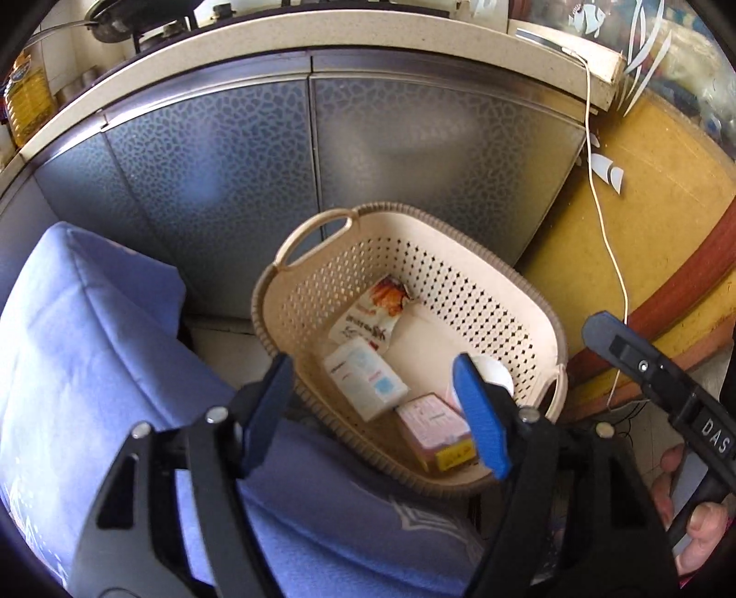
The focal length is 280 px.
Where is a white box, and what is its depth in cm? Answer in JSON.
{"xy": [363, 381], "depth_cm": 31.8}
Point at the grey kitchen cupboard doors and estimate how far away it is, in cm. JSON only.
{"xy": [206, 174], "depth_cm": 35.5}
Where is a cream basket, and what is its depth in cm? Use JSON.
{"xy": [465, 284], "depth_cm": 33.4}
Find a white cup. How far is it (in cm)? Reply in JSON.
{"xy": [495, 370], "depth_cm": 29.3}
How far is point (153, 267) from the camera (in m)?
0.33
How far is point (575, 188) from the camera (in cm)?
34.3
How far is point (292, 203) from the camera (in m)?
0.41
